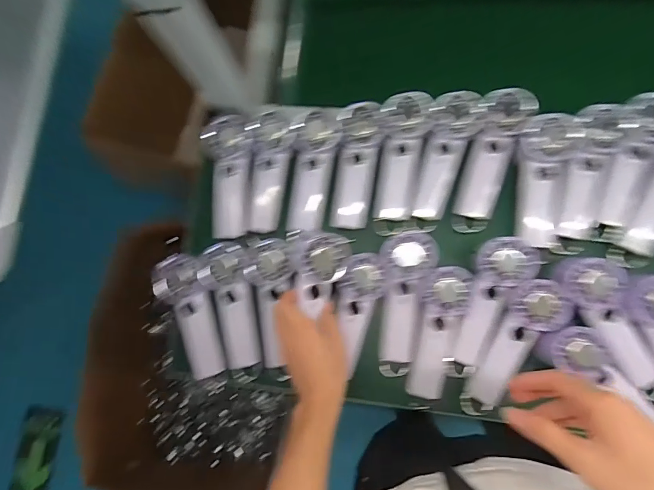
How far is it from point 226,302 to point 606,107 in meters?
0.57

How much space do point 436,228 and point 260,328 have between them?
0.29 meters

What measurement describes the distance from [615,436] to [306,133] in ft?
1.56

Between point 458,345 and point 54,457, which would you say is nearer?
point 458,345

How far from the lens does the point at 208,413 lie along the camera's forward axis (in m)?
1.11

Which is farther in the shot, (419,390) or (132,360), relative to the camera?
(132,360)

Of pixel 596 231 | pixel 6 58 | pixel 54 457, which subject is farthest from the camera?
pixel 54 457

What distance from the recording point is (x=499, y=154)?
0.57m

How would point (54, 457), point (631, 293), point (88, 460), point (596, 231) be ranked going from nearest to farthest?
point (631, 293), point (596, 231), point (88, 460), point (54, 457)

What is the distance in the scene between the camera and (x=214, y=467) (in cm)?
109.4

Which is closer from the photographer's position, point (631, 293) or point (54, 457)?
point (631, 293)

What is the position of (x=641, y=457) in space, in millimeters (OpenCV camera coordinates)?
(208, 141, 275)

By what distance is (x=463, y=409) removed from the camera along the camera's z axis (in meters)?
0.54

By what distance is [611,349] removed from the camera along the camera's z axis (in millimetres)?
523

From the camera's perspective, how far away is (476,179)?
574mm

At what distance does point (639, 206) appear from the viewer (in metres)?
0.55

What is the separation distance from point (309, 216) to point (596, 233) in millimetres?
392

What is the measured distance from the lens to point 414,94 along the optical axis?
566 mm

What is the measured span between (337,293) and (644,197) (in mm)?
423

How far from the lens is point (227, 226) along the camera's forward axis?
2.039 ft

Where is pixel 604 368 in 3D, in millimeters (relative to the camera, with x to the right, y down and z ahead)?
(340, 151, 508)

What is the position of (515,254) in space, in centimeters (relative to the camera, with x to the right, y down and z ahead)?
(23.9, 1.2, 52.5)

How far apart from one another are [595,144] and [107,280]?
1.04 m
